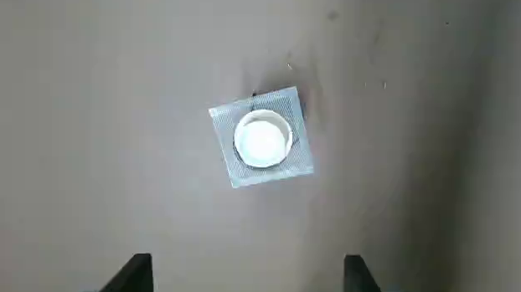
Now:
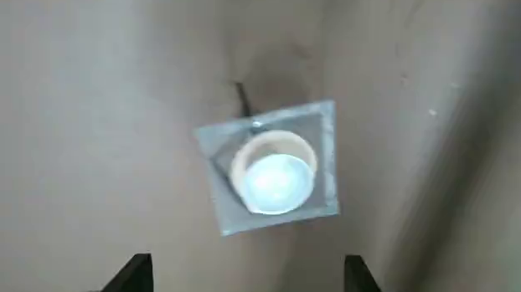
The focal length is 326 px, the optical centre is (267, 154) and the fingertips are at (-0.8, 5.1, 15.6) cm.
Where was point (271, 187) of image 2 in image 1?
[257, 147]
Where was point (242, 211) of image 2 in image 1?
[243, 167]
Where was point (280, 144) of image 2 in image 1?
[263, 118]
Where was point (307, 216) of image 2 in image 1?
[290, 173]
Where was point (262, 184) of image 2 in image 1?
[250, 144]
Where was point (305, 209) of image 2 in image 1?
[286, 167]
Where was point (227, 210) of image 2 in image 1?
[233, 167]
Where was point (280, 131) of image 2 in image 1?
[263, 110]
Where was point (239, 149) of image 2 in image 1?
[236, 122]
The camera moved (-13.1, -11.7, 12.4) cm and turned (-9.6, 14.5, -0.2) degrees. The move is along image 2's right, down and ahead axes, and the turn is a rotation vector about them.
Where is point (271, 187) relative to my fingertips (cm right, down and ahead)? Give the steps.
In image 1: (257, 147)
Lens distortion: small
Corrected for the turn = (257, 147) rotated by (9.6, -14.5, 0.2) degrees = (171, 90)
Disparity in x = 171 − 271 = -100 px
Pixels from centre = 171 − 267 = -96 px
Depth = (focal length × move right − pixels from centre × move ahead) ÷ disparity = (326 × (-13.1) − (-96) × 12.4) ÷ (-100) = (-4270.6 − (-1190.4)) ÷ (-100) = -3080.2 ÷ (-100) = 30.8 cm
Right of the camera = (x − centre x) × depth ÷ focal length = (271 − 267) × 30.8 ÷ 326 = 0.4 cm
Down from the camera = (y − centre y) × depth ÷ focal length = (187 − 154) × 30.8 ÷ 326 = 3.1 cm
Offset = (right, down, depth) − fingertips = (0.4, 3.1, 30.8) − (-0.8, 5.1, 15.6) = (1.2, -2.0, 15.2) cm
Between the fingers? no
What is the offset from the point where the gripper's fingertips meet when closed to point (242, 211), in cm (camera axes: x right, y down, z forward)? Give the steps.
In image 1: (243, 167)
Lens distortion: small
Corrected for the turn = (243, 167) rotated by (9.6, -14.5, 0.2) degrees = (156, 111)
Disparity in y = 111 − 211 = -100 px
Pixels from centre = 111 − 154 = -43 px
Depth = (focal length × move down − pixels from centre × move ahead) ÷ disparity = (326 × (-11.7) − (-43) × 12.4) ÷ (-100) = (-3814.2 − (-533.2)) ÷ (-100) = -3281 ÷ (-100) = 32.8 cm
Right of the camera = (x − centre x) × depth ÷ focal length = (242 − 267) × 32.8 ÷ 326 = -2.5 cm
Down from the camera = (y − centre y) × depth ÷ focal length = (211 − 154) × 32.8 ÷ 326 = 5.7 cm
Offset = (right, down, depth) − fingertips = (-2.5, 5.7, 32.8) − (-0.8, 5.1, 15.6) = (-1.7, 0.6, 17.2) cm
Between the fingers? no
